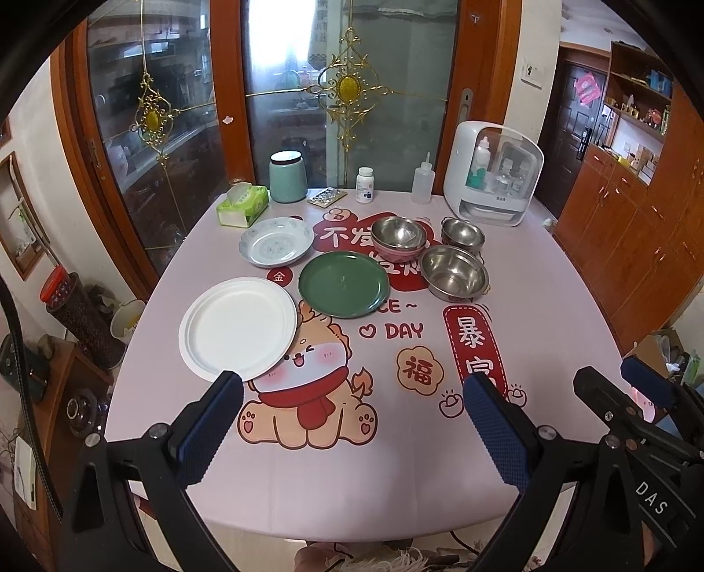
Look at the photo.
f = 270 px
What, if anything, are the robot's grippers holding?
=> Nothing
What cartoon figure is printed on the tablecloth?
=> The tablecloth bears a smiling cartoon animal wearing a red scarf.
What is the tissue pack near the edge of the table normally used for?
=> Wiping hands, faces or surfaces
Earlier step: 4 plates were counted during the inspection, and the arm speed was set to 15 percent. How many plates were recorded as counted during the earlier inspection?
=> 4 plates
Does the spot at (389, 310) appear closer to the camera than the steel bowl @ (396, 231) in this picture?
=> yes
